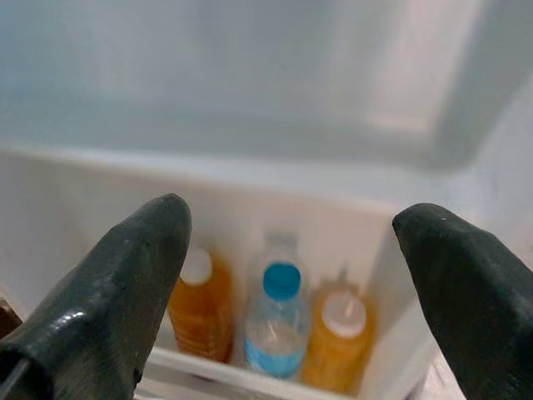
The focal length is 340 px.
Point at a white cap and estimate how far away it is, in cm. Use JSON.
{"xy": [344, 314], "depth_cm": 29.0}
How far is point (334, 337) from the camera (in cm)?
28.7
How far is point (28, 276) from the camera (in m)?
0.312
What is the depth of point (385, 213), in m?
0.155
